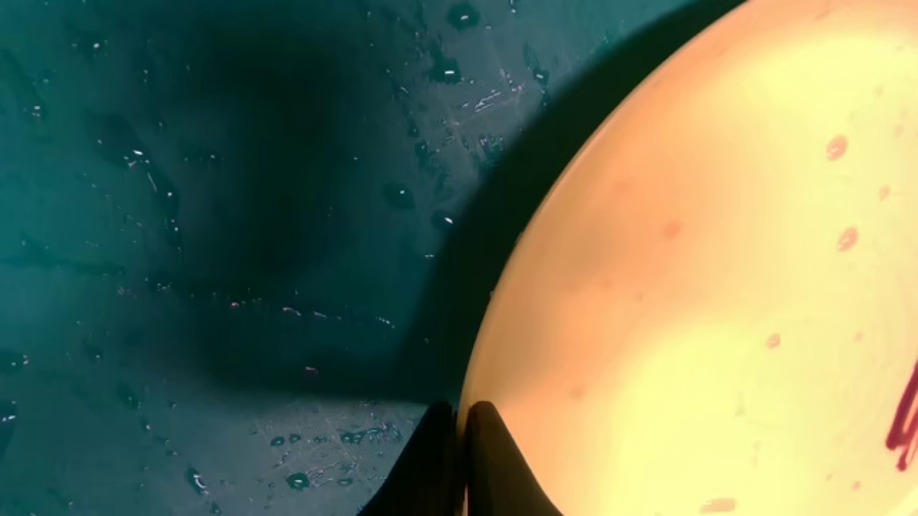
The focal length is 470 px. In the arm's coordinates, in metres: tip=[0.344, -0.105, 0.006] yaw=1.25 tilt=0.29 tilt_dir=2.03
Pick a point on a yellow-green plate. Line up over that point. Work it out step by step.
Yellow-green plate: pixel (717, 258)
Going straight down, the gripper lands at: (448, 401)
Offset right in the image: about 0.071 m
Offset up in the image: about 0.028 m
Image right, in the arm's axes = (cos(yaw), sin(yaw)) = (cos(1.25), sin(1.25)) = (0.315, 0.949)
Image up, in the arm's axes = (-sin(yaw), cos(yaw)) = (-0.949, 0.315)
Move = offset right * image right + offset up * image up = 0.071 * (0.315, 0.949) + 0.028 * (-0.949, 0.315) = (-0.004, 0.076) m
New position = tip + move = (0.344, -0.105) + (-0.004, 0.076) = (0.340, -0.029) m
Length of the move = sqrt((-0.004)^2 + 0.076^2) = 0.076 m
Lined up before the move (within 0.02 m)? 0.076 >= 0.02, so no
